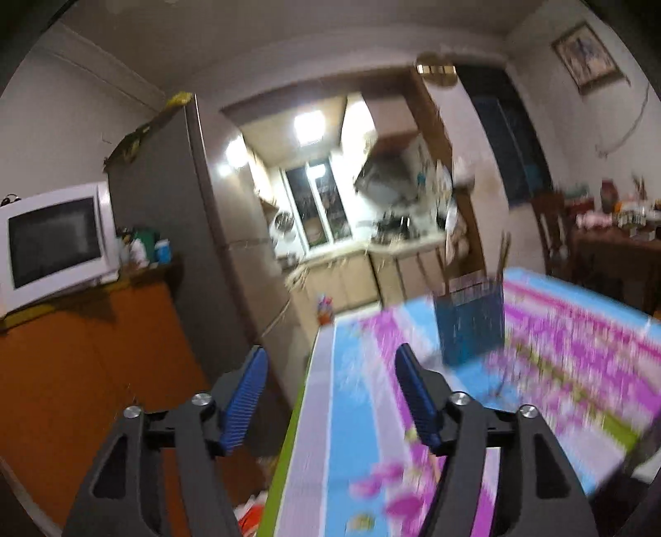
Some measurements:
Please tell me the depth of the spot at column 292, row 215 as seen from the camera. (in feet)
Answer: 12.0 feet
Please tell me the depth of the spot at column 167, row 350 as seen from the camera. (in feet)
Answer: 2.3 feet
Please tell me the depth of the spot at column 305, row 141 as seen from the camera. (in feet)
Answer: 9.8 feet
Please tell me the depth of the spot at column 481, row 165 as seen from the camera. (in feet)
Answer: 4.8 feet
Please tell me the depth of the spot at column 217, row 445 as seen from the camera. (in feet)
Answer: 0.2 feet
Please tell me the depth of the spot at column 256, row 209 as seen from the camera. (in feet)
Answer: 4.2 feet
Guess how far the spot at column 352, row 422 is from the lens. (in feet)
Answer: 1.3 feet
